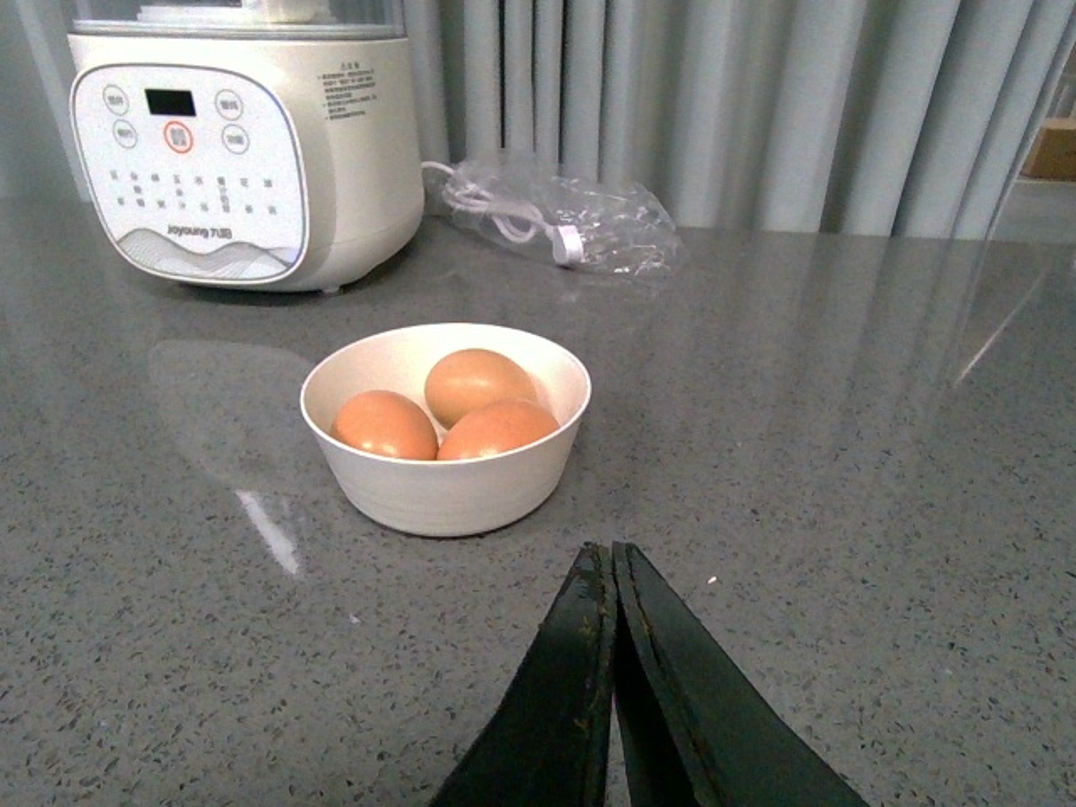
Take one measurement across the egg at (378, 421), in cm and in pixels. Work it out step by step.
Real span ≈ 4.0 cm
Edge pixels: (338, 412), (436, 434)
Apparent span = √((436 − 338)² + (434 − 412)²) = 100 px
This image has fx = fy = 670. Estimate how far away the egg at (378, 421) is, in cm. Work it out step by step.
Depth = focal length × real span ÷ apparent span = 670 × 4.0 ÷ 100 = 26.8 cm
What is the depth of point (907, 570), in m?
0.255
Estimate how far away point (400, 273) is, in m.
0.535
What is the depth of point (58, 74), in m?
0.639
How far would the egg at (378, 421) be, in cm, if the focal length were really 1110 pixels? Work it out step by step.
Depth = focal length × real span ÷ apparent span = 1110 × 4.0 ÷ 100 = 44.4 cm
